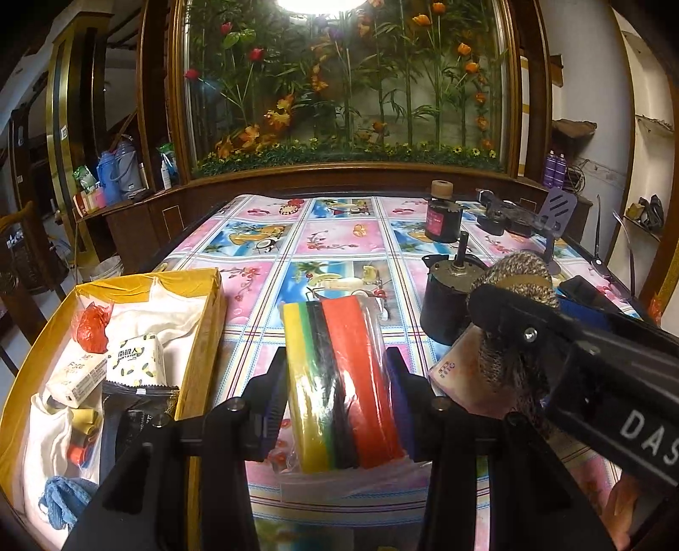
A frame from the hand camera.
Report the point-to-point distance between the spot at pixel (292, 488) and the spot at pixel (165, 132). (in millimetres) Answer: about 1780 mm
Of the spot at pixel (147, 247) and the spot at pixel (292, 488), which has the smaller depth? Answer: the spot at pixel (292, 488)
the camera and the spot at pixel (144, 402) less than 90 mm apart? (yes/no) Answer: no
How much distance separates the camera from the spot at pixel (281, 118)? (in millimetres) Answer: about 1057 mm
